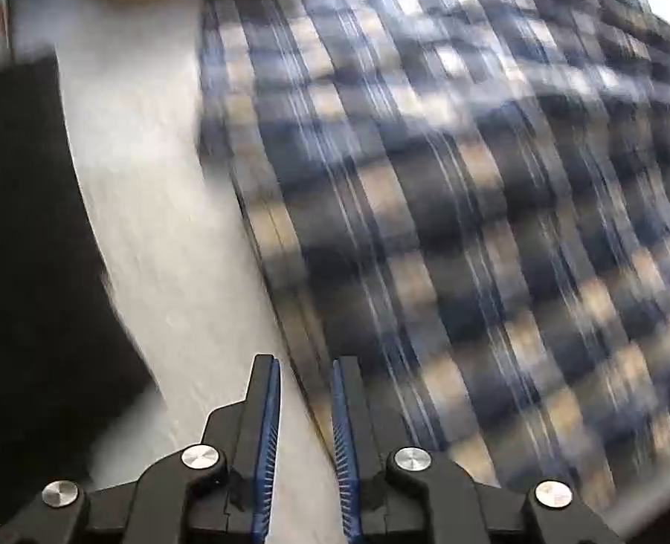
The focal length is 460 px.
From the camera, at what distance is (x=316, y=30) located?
0.914 ft

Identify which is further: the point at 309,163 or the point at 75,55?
the point at 75,55

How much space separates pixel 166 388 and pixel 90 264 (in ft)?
0.201

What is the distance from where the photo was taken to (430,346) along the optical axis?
18.1cm

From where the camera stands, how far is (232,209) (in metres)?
0.203

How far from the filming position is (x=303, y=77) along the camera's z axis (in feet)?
0.822

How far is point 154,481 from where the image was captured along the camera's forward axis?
6.6cm

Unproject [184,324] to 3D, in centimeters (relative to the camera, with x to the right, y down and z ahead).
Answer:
(-5.9, 2.1, 17.3)

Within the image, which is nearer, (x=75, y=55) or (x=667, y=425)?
(x=667, y=425)

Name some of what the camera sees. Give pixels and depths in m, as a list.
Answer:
- plaid pants (495, 164): 0.213 m
- white table (153, 238): 0.190 m

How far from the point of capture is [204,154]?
216 mm

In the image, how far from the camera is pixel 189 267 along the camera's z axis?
7.31 inches

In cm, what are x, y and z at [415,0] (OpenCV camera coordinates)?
(6.5, -20.7, 30.3)

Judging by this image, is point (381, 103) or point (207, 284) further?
point (381, 103)

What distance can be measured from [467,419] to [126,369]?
13.2 centimetres

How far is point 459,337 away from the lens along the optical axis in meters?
0.184

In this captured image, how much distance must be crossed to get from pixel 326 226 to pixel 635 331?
0.531ft

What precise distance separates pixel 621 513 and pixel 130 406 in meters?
0.214
